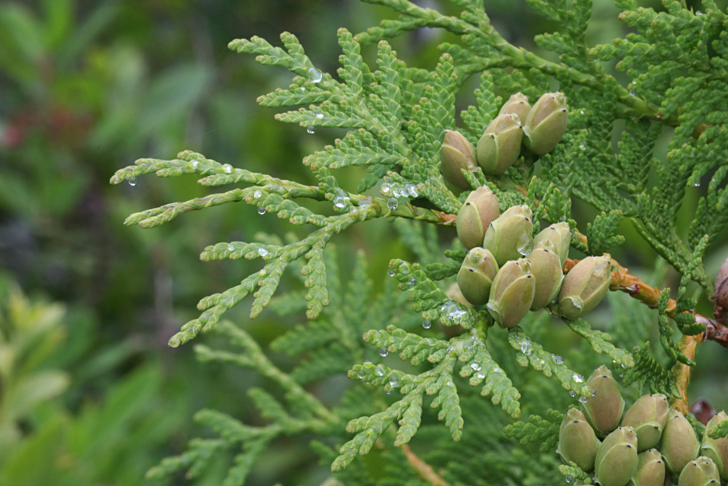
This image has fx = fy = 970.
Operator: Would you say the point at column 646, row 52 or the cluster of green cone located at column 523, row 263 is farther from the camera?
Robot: the point at column 646, row 52
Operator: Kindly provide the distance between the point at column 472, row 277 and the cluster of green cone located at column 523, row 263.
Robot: 0.7 cm
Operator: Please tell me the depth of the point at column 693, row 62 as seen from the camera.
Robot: 15.4 cm
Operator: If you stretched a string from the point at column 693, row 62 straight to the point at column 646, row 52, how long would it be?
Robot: 0.8 cm
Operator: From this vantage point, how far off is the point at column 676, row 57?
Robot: 15.4 cm
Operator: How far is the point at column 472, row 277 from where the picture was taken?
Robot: 13.1 cm
